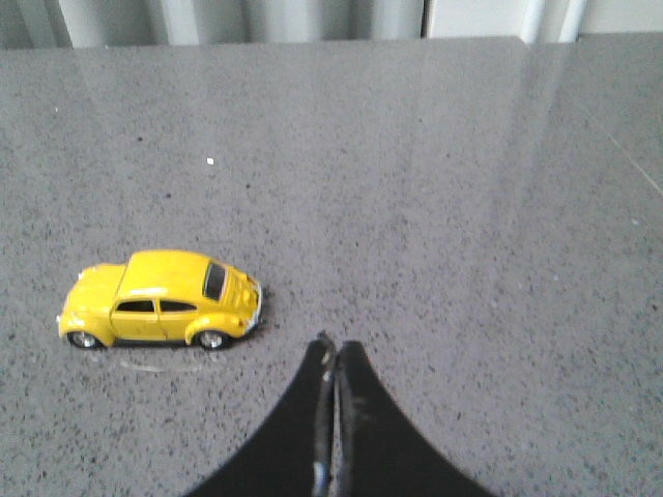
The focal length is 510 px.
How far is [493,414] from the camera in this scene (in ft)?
0.835

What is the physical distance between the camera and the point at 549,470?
234 millimetres

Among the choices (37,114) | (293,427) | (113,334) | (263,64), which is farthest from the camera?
(263,64)

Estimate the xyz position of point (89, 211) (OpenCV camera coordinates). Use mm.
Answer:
(-179, -19, 372)

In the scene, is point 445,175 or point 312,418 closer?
point 312,418

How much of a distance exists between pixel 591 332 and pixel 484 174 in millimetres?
161

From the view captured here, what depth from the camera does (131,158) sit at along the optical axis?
16.70 inches

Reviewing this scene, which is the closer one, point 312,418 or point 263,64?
point 312,418

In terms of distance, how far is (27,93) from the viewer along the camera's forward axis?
51.1cm

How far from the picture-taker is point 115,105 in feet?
1.622

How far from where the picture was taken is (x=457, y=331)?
29.3 cm

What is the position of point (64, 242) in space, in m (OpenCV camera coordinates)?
(-0.184, 0.004, 0.347)

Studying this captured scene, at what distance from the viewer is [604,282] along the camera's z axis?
32.3 cm

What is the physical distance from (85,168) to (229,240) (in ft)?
0.507

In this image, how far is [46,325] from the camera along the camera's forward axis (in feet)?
0.968

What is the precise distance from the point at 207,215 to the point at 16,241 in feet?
0.417

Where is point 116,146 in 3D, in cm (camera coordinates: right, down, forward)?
(-18.8, -7.8, 43.9)

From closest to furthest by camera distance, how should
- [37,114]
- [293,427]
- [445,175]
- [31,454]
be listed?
[293,427], [31,454], [445,175], [37,114]

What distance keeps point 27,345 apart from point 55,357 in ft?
0.067

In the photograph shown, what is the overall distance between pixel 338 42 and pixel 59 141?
13.26 inches

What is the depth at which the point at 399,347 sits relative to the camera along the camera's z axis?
11.20 inches

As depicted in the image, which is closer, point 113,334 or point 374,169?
point 113,334

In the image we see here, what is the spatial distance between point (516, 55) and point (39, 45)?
56.2 cm
